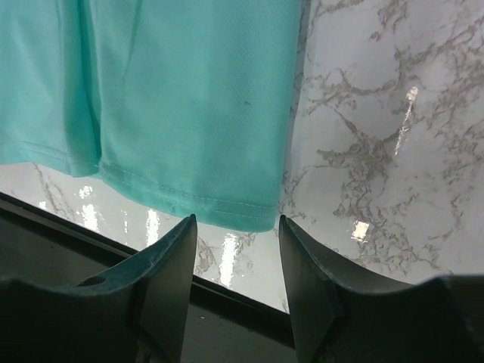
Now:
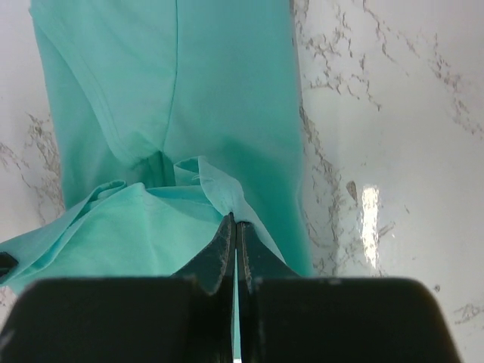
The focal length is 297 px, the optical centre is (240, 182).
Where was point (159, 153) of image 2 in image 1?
out of view
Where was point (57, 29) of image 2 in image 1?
out of view
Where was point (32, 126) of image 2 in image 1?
out of view
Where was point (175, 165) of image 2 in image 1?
out of view
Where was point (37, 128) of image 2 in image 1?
out of view
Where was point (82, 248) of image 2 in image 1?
out of view
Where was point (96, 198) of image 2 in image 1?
out of view
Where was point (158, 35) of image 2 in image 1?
out of view
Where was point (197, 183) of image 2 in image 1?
out of view
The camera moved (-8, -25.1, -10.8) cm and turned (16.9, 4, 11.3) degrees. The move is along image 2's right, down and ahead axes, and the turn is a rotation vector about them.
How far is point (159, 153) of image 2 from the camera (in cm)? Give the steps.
In image 1: out of view, so can't triangulate
Estimated depth ≈ 24.2 cm
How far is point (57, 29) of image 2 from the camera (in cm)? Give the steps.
In image 1: out of view, so can't triangulate
Estimated depth ≈ 25.4 cm
